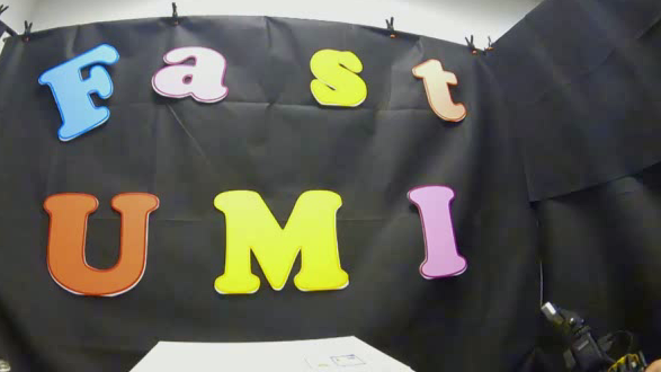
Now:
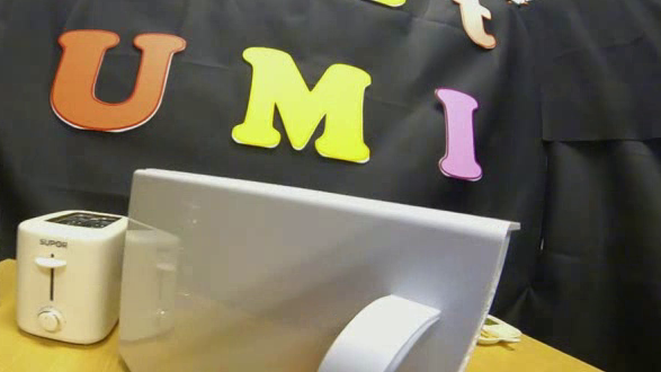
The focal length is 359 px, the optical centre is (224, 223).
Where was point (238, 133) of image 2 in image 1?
[220, 285]
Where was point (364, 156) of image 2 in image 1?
[343, 281]
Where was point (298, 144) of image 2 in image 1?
[278, 285]
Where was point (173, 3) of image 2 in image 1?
[141, 154]
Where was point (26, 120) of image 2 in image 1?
[30, 287]
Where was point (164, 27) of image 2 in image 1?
[137, 183]
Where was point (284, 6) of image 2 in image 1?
[246, 137]
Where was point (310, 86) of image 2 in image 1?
[282, 223]
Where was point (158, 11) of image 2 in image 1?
[128, 165]
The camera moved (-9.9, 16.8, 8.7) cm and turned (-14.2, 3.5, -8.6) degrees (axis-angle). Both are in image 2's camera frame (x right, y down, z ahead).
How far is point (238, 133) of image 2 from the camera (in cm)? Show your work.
In image 1: (220, 285)
Lens distortion: too large to triangulate
Depth ≈ 80.1 cm
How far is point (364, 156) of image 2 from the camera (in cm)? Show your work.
In image 1: (343, 281)
Lens distortion: too large to triangulate
Depth ≈ 82.4 cm
